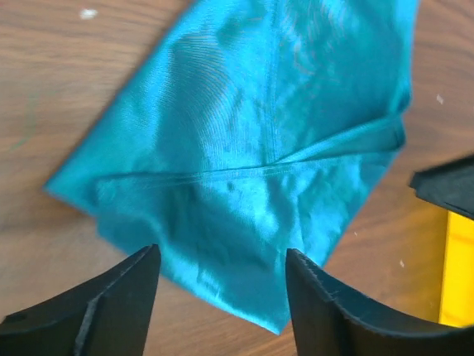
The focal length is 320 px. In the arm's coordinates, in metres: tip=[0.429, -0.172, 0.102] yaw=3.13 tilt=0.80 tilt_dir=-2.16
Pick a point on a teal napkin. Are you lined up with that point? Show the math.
Teal napkin: at (240, 151)
Where the gripper would land if it went straight down: (165, 215)
Gap right in the picture ≈ 0.060 m
Gap up in the picture ≈ 0.043 m
Picture right, in the arm's axes = (cos(yaw), sin(yaw)) = (cos(3.13), sin(3.13)) = (-1.000, 0.012)
Picture up, in the arm's axes = (-sin(yaw), cos(yaw)) = (-0.012, -1.000)
Move = gap right · picture right + gap up · picture up = 0.060 · (-1.000, 0.012) + 0.043 · (-0.012, -1.000) = (-0.061, -0.042) m
Goal = tip + move = (0.429, -0.172) + (-0.061, -0.042) = (0.368, -0.214) m
Distance to move = √((-0.061)² + (-0.042)²) = 0.074 m
Lined up (within 0.02 m)? 0.074 ≥ 0.02, so no
